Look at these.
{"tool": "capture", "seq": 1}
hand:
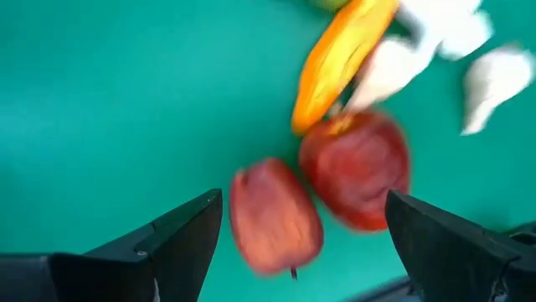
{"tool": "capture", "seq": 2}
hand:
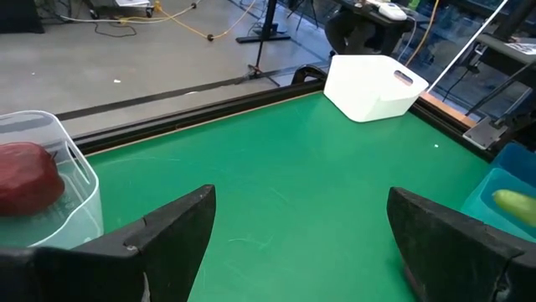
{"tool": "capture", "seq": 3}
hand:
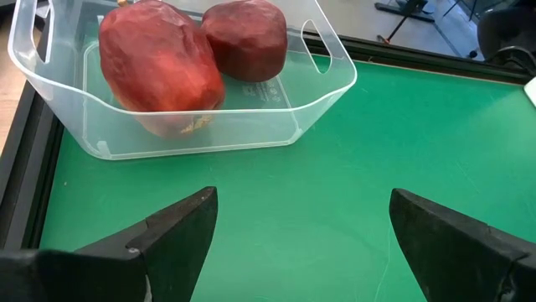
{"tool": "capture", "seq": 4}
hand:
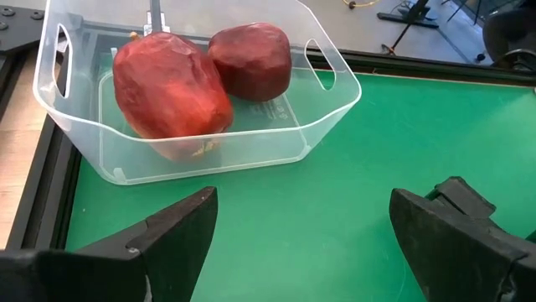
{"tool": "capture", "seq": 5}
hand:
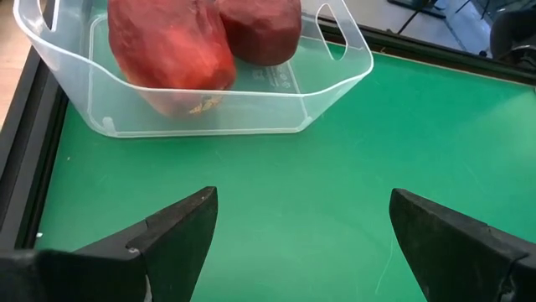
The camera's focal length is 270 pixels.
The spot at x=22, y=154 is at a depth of 0.153 meters.
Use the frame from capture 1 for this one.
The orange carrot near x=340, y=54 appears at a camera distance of 0.217 meters.
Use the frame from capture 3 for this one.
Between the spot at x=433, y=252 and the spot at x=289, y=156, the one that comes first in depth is the spot at x=433, y=252.
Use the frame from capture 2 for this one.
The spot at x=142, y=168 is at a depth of 0.372 meters.
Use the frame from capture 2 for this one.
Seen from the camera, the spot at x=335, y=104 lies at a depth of 0.627 meters.
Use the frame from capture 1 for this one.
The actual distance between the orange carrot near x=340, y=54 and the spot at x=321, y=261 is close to 0.200 meters.
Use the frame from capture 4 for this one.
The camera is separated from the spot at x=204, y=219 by 0.096 meters.
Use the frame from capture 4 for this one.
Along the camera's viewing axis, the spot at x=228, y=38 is 0.234 meters out.
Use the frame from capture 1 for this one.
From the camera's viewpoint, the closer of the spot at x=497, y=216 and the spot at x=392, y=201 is the spot at x=392, y=201.
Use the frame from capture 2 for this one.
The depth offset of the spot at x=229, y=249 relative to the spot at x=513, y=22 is -0.577 meters.
